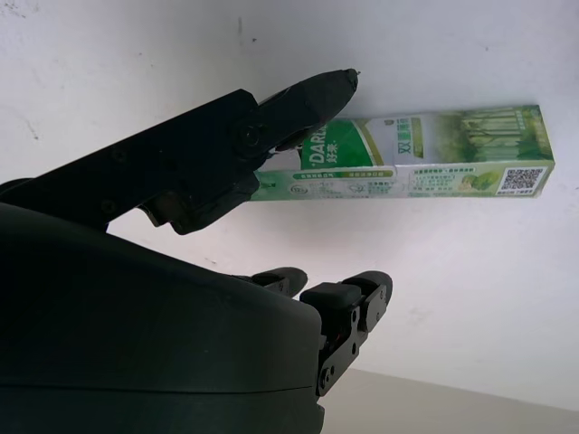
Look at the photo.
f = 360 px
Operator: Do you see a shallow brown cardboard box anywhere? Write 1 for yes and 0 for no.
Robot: 0
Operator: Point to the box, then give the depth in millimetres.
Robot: (453, 154), 147 millimeters
